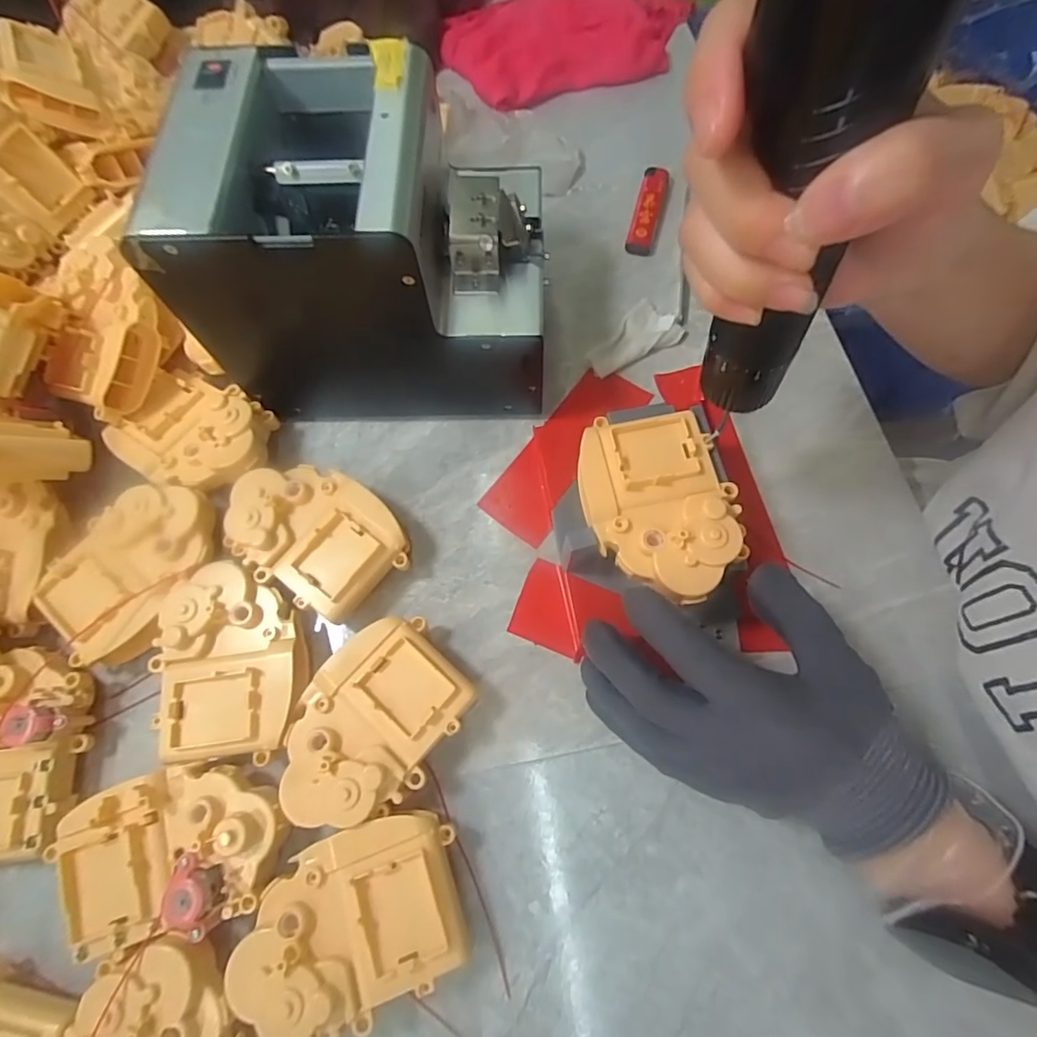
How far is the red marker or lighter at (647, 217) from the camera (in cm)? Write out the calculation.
Edges: (660, 167), (636, 256)
Physical size ≈ 6.9 cm
Apparent size = √((660 − 636)² + (256 − 167)²) = 92 px
Focal length ≈ 540 px
Distance = focal length × physical size ÷ apparent size = 540 × 6.9 ÷ 92 = 40.5 cm
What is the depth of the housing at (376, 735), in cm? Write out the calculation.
Edges: (423, 621), (294, 826)
Physical size ≈ 12.4 cm
Apparent size = √((423 − 294)² + (826 − 621)²) = 242 px
Distance = focal length × physical size ÷ apparent size = 540 × 12.4 ÷ 242 = 27.7 cm
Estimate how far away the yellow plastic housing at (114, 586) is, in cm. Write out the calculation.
Edges: (204, 494), (66, 644)
Physical size ≈ 11.3 cm
Apparent size = √((204 − 66)² + (644 − 494)²) = 204 px
Distance = focal length × physical size ÷ apparent size = 540 × 11.3 ÷ 204 = 29.9 cm
